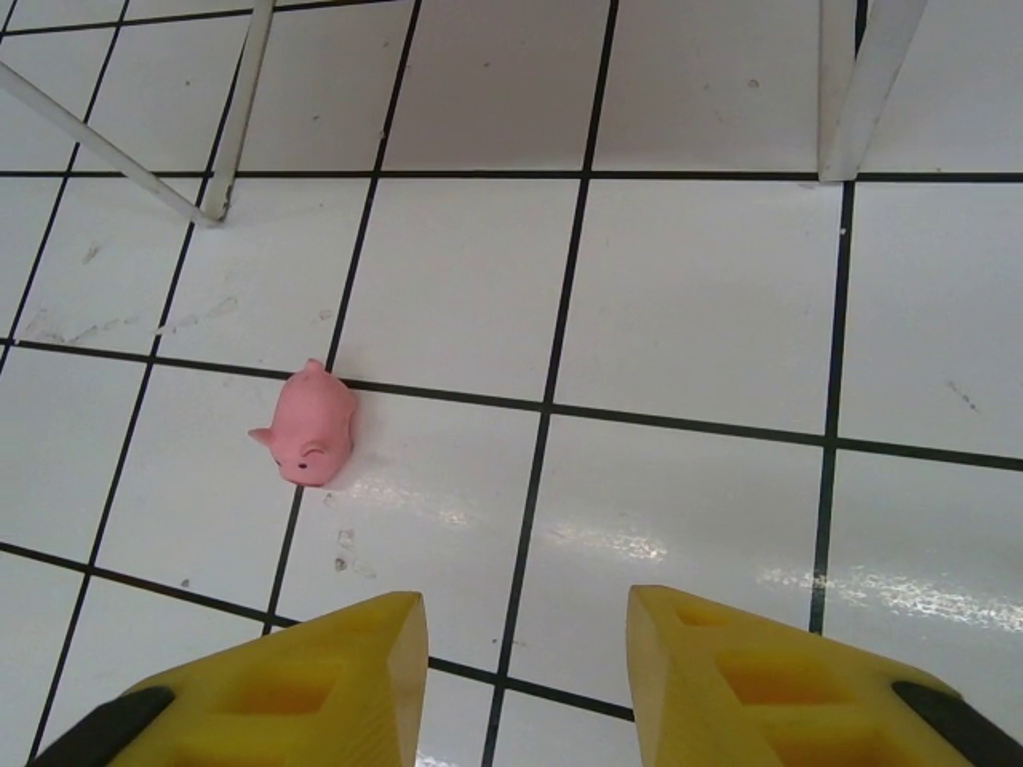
**Does the small pink plastic pig measure less than 2 cm from side to side?**
No

